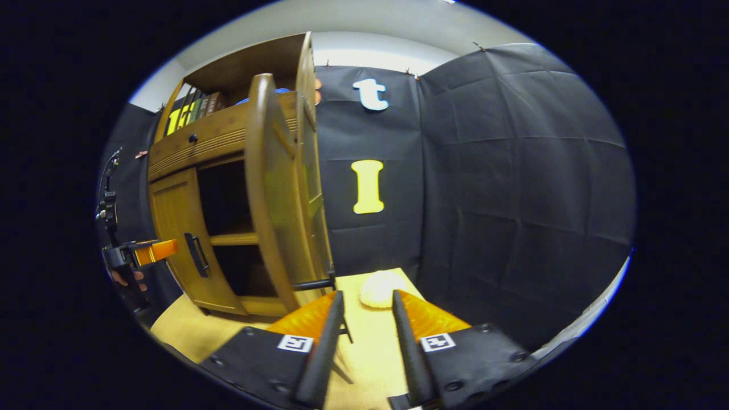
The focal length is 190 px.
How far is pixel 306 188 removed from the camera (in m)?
0.367

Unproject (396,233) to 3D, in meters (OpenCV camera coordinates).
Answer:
(0.186, 0.165, 1.075)

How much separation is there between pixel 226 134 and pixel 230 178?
405mm

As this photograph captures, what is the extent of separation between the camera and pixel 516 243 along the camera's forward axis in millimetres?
528

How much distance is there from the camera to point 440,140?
2.855 ft

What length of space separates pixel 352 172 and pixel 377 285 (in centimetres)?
63.0

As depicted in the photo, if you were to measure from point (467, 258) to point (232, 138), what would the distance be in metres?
1.047

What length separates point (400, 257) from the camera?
112.0 cm

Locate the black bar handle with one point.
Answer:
[319, 283]

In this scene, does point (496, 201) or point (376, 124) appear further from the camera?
point (376, 124)

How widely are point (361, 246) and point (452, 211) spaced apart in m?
0.552

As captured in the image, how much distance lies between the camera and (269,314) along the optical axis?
0.407 m

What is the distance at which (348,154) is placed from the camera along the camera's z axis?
901 mm

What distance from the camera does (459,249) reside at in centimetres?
83.8

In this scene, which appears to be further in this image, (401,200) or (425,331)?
(401,200)

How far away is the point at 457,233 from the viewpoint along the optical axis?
0.851 meters

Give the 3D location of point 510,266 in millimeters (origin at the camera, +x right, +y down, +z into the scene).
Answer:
(603, 268, 545)
